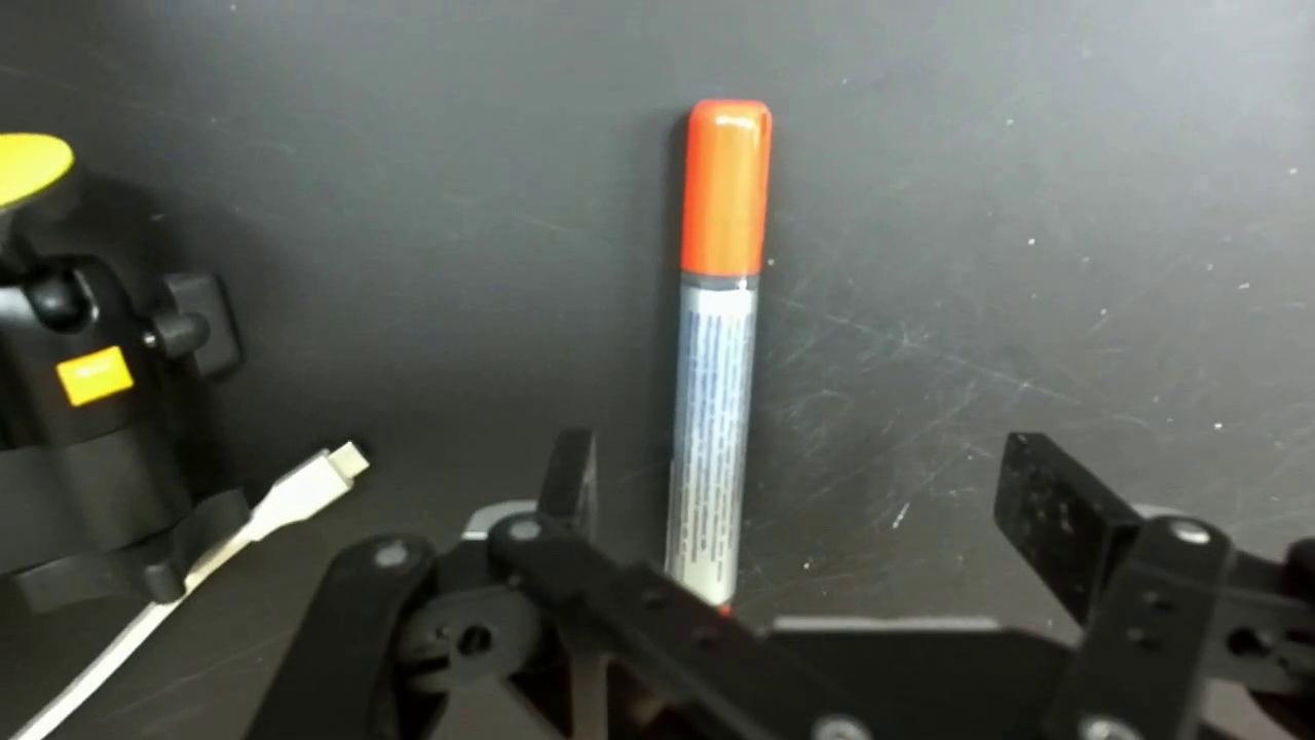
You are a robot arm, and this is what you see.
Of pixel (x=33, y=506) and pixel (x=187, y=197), pixel (x=187, y=197) is lower.
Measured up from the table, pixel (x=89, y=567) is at 4 cm.
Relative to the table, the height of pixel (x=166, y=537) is 3 cm.
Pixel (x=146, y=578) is 4 cm above the table.
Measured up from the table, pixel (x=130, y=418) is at 3 cm.
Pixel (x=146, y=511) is 3 cm above the table.
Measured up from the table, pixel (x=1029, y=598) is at 0 cm.
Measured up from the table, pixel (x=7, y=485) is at 4 cm.
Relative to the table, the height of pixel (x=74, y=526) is 4 cm.
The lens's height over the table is 18 cm.
